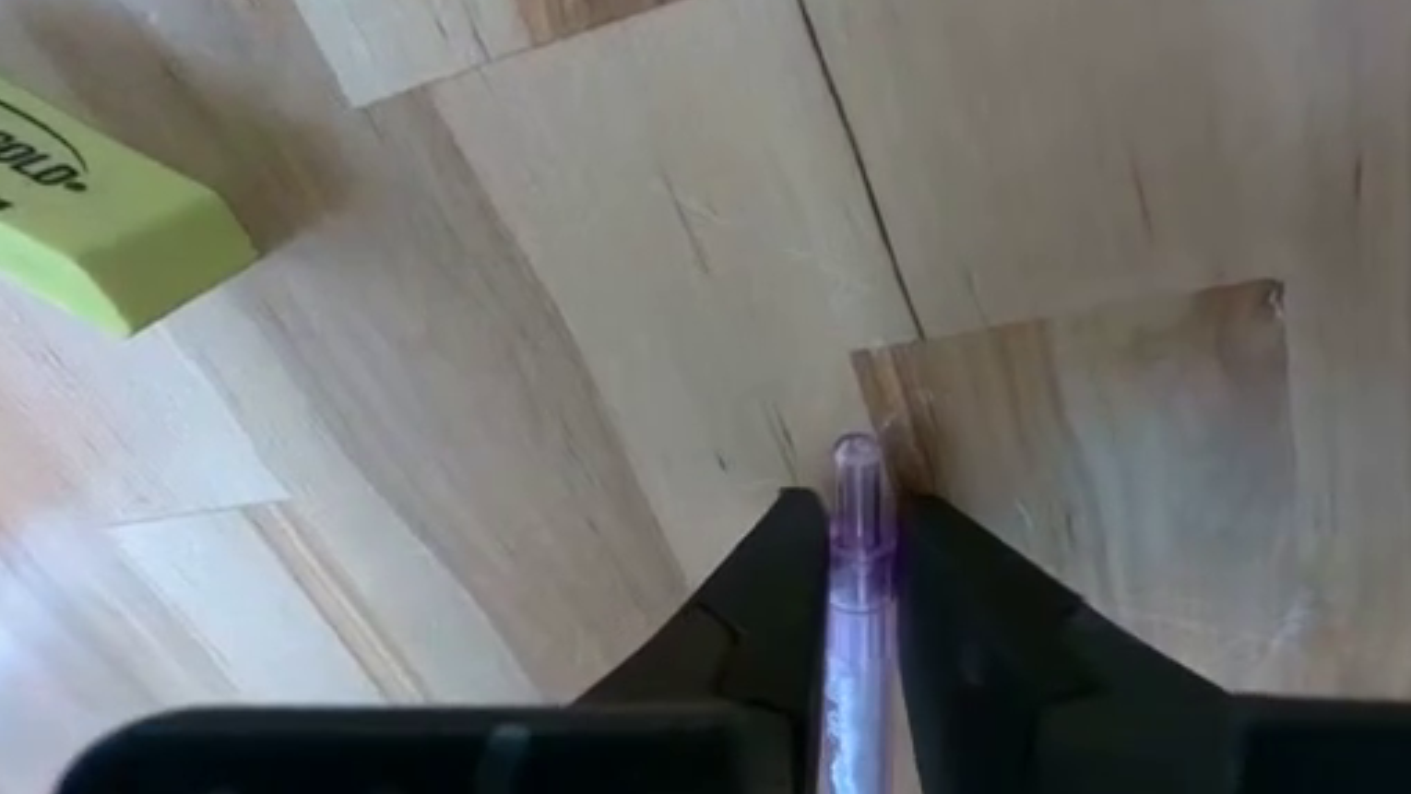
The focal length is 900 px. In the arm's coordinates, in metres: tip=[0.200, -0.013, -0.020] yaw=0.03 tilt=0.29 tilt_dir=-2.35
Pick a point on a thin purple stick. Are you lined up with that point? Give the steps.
Thin purple stick: at (859, 598)
Spot straight below the gripper: (869, 534)
Error right in the image ≈ 0.000 m
Error up in the image ≈ -0.006 m
Image right, in the arm's axes = (cos(yaw), sin(yaw)) = (cos(0.03), sin(0.03)) = (1.000, 0.030)
Image up, in the arm's axes = (-sin(yaw), cos(yaw)) = (-0.030, 1.000)
Move = error right × image right + error up × image up = 0.000 × (1.000, 0.030) + (-0.006) × (-0.030, 1.000) = (0.000, -0.006) m
New position = tip + move = (0.200, -0.013) + (0.000, -0.006) = (0.200, -0.019) m
Distance to move = √(0.000² + (-0.006)²) = 0.006 m
Lined up (within 0.02 m)? 0.006 < 0.02, so yes
